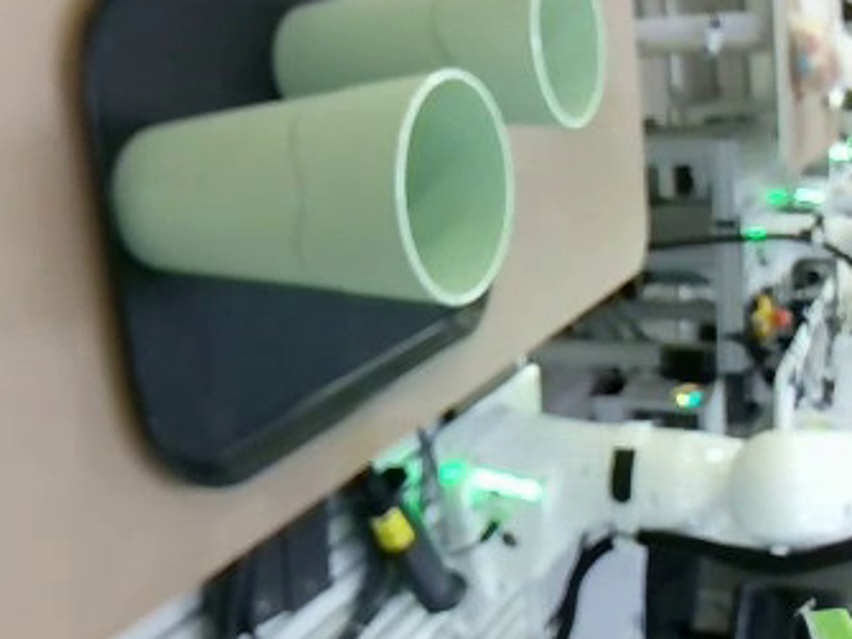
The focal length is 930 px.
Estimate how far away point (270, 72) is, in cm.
47.3
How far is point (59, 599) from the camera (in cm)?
36.4
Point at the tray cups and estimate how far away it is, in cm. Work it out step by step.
Pixel: (316, 182)
Endpoints: (314, 95), (314, 288)
Size in the image = 288 - 95 = 193 px
Real size ≈ 7.3 cm
Distance = focal length × real size / size in the image = 930 × 7.3 / 193 = 35.2 cm
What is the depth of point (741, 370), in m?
2.442
